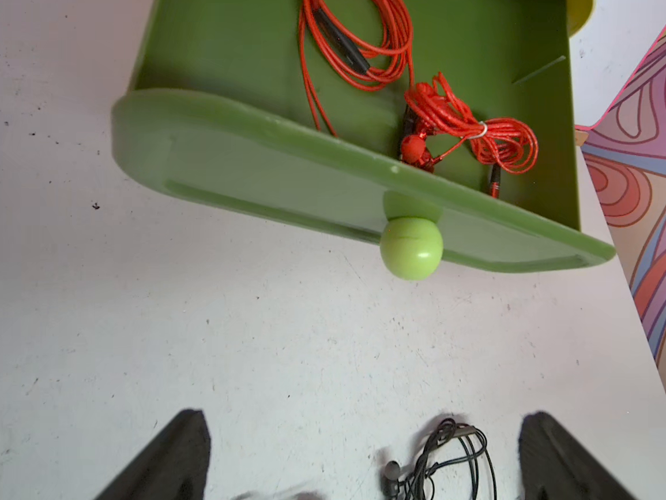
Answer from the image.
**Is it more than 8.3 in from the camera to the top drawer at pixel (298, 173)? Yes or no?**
no

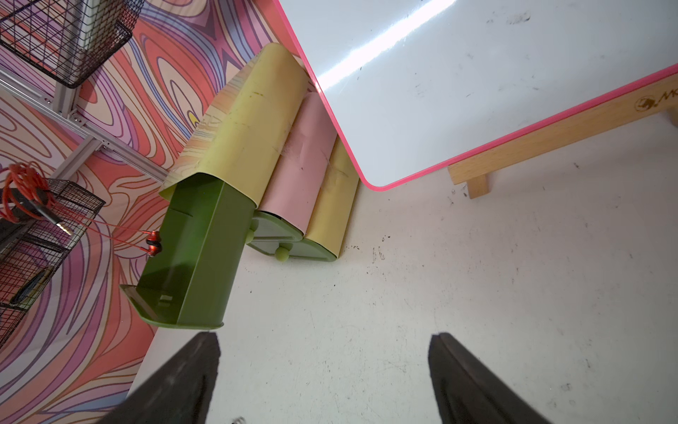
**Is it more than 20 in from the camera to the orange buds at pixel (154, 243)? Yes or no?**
no

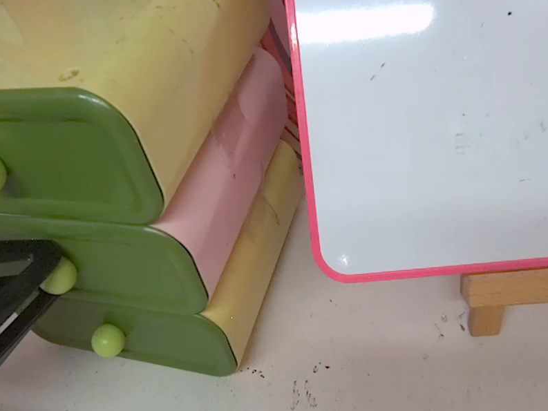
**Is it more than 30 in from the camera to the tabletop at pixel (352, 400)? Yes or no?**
no

